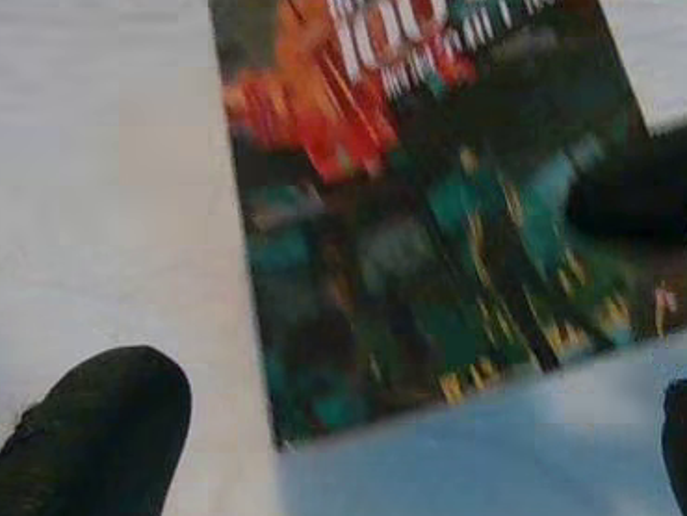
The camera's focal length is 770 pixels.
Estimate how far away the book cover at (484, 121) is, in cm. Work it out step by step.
True size ≈ 13.6 cm
Edge pixels: (240, 200), (625, 76)
Size in the image = sqrt((625 - 240)^2 + (200 - 76)^2) = 404 px
Distance from the camera = focal length * true size / size in the image = 770 * 13.6 / 404 = 25.9 cm
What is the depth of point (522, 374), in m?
0.220
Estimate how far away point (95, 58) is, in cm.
63.6
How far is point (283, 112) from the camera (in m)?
0.276
